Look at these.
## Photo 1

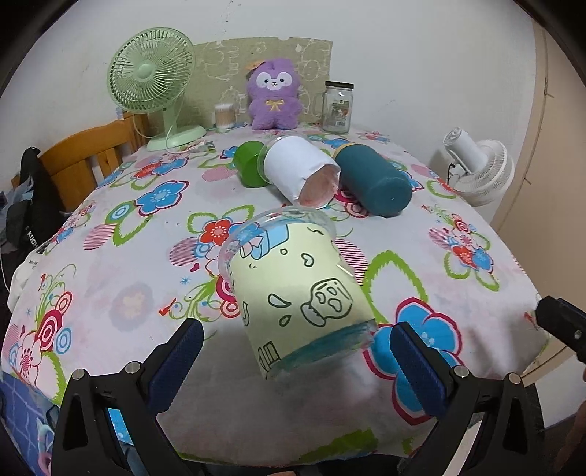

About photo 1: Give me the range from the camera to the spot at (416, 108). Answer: 0.572 m from the camera.
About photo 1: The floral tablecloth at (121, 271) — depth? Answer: Roughly 0.172 m.
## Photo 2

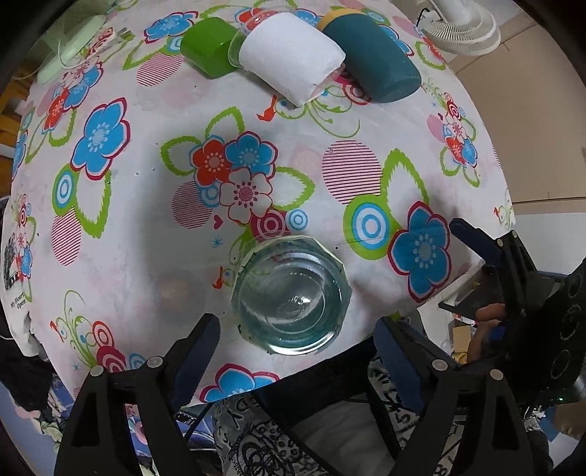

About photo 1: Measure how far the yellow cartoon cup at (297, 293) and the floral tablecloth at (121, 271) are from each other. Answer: Just about 0.189 m.
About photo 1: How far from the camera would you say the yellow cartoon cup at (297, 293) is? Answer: The yellow cartoon cup at (297, 293) sits about 0.091 m away.
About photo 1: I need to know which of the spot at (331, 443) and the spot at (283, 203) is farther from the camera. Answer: The spot at (283, 203), it's more distant.
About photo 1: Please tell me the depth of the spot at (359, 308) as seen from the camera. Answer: 0.091 m from the camera.
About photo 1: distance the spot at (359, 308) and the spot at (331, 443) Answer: 0.082 m
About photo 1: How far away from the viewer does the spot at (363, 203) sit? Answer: About 0.230 m.
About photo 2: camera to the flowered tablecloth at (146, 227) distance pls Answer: The camera is 0.155 m from the flowered tablecloth at (146, 227).
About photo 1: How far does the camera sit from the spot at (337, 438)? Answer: Approximately 0.093 m.
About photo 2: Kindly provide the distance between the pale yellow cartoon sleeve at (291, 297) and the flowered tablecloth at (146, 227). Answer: Somewhere around 0.136 m.
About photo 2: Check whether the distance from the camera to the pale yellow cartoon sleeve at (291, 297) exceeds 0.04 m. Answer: Yes
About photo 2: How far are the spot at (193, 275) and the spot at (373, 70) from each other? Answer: The distance is about 0.231 m.
